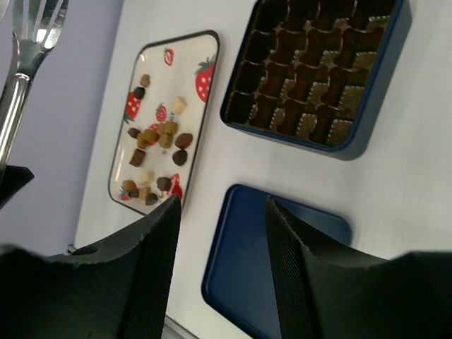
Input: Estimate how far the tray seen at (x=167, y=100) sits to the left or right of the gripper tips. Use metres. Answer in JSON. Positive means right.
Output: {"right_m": -0.119}
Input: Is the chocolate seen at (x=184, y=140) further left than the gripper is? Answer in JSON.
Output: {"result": true}
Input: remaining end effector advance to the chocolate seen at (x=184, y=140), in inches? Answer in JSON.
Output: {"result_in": 10.4}
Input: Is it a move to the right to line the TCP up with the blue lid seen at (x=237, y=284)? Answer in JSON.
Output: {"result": true}
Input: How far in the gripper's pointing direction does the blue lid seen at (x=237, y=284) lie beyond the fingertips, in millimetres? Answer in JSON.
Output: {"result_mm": 44}
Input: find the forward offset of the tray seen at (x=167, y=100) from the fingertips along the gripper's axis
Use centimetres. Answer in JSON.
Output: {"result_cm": 37.8}
